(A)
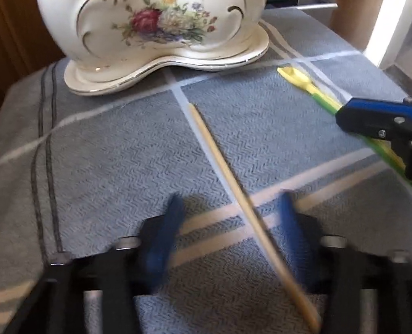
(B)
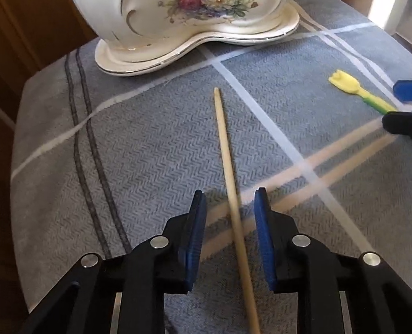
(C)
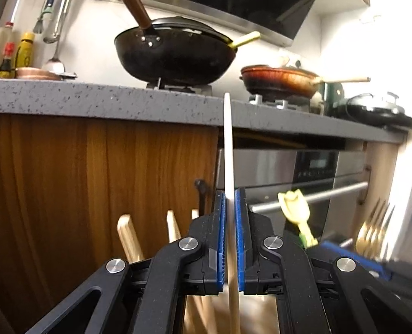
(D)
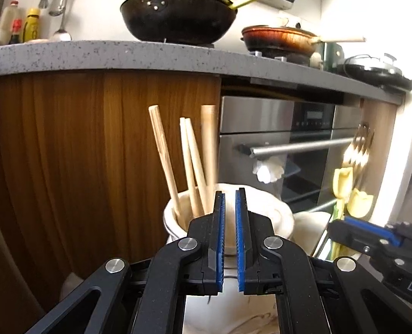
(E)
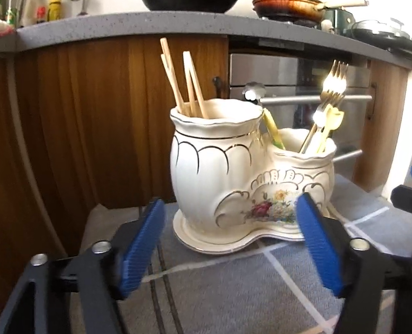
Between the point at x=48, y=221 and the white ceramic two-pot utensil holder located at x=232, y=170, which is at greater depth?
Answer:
The point at x=48, y=221
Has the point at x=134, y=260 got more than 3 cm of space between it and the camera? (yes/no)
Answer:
Yes
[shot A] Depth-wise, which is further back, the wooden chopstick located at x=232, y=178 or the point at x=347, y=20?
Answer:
The point at x=347, y=20
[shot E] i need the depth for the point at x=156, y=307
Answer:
18.5 cm
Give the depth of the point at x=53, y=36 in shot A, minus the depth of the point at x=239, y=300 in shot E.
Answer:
-6.8 cm
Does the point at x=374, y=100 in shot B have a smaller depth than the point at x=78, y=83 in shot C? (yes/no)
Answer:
Yes
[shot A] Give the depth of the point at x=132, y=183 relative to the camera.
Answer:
14.1 cm
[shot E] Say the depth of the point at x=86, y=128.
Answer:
42.8 cm
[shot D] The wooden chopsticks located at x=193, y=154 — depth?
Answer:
14.9 cm
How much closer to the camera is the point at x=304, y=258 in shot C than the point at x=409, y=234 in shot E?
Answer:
15.2 cm
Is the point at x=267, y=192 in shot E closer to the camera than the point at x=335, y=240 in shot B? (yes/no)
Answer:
No
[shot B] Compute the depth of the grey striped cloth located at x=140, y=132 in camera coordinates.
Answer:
15.9 cm
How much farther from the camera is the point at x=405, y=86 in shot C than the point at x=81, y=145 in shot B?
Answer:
61.7 cm
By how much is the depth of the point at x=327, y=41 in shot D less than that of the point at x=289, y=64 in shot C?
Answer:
47.9 cm
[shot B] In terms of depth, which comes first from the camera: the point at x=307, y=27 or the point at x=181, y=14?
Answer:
The point at x=181, y=14
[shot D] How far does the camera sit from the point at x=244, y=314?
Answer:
12.9 cm
